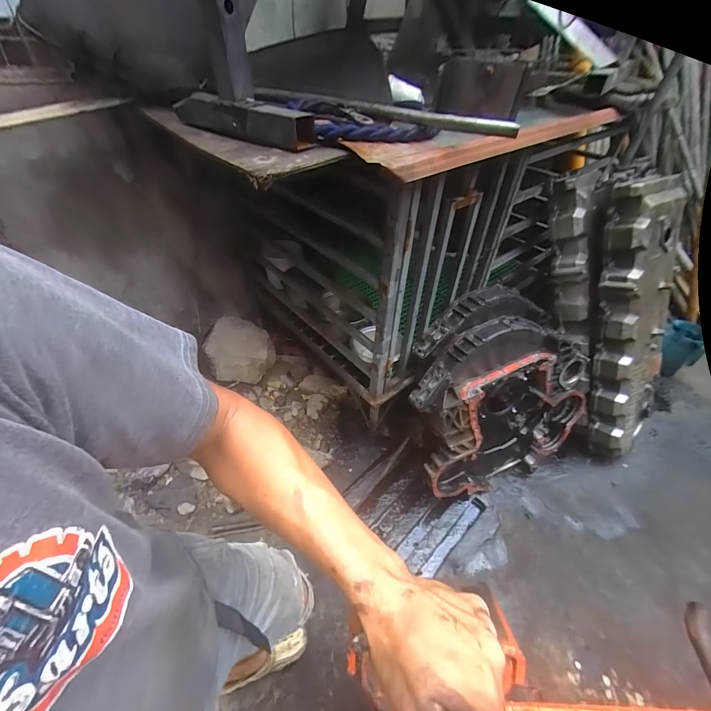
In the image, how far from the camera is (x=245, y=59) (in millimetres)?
617

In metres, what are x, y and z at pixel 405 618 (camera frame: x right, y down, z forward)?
(0.035, 0.183, 0.232)

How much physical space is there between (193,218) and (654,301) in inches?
70.40

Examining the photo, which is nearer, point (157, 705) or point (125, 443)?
point (125, 443)

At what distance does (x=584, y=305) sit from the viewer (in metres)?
1.25

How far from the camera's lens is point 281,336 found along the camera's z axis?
175.3 centimetres

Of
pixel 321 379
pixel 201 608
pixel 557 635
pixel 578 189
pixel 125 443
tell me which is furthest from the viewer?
pixel 321 379

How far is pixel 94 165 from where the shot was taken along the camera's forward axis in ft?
3.65

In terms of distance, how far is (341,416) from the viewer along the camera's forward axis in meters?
1.52

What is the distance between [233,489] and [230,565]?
27.2 centimetres

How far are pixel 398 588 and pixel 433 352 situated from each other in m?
0.95

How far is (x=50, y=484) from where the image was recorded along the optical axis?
16.5 centimetres

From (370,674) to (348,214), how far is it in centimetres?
97.2

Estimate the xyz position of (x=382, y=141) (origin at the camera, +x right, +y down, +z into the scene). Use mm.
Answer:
(53, -412, 644)

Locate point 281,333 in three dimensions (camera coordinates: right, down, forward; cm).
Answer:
(-38.2, -11.7, 173.3)

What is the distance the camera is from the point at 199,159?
1.20 m

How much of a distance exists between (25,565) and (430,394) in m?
1.01

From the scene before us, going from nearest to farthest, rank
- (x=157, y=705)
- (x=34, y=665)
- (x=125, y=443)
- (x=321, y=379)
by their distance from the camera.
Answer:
1. (x=34, y=665)
2. (x=125, y=443)
3. (x=157, y=705)
4. (x=321, y=379)

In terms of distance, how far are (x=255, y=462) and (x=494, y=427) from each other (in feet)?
3.96

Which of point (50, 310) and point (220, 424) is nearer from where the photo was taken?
point (50, 310)

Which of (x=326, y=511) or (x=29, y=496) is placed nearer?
(x=29, y=496)

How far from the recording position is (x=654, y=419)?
1572mm

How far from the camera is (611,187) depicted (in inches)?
42.17
